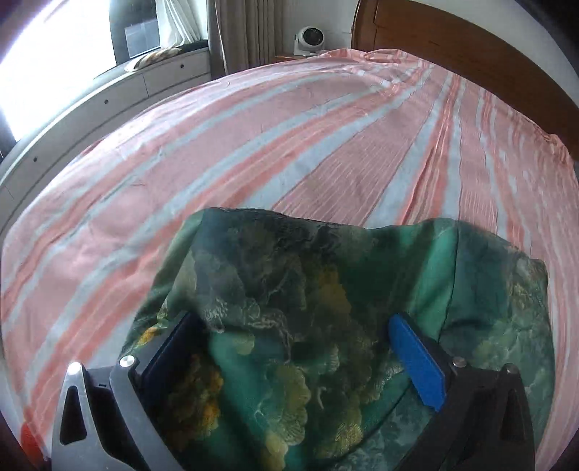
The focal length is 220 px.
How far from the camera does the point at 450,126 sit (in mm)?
423

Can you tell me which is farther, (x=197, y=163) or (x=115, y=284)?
(x=197, y=163)

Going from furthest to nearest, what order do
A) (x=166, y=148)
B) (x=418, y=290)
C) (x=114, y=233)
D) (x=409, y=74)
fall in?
(x=409, y=74) → (x=166, y=148) → (x=114, y=233) → (x=418, y=290)

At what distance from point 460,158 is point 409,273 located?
14.49 inches

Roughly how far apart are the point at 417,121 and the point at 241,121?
40.4 centimetres

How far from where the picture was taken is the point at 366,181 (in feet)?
0.81

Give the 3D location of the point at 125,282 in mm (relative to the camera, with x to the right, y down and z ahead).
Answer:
(-153, 33, 169)

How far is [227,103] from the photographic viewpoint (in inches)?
14.36

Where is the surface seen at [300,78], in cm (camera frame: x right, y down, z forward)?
(3.4, -43.8, 45.9)

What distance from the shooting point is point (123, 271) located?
0.576 feet

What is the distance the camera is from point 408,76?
26.69 inches

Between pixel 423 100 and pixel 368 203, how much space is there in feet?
2.12

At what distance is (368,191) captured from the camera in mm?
237

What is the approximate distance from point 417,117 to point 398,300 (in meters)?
0.52

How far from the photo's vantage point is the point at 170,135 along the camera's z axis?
1.010ft

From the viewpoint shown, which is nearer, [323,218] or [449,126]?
[323,218]

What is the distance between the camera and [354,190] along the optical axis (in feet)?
0.77
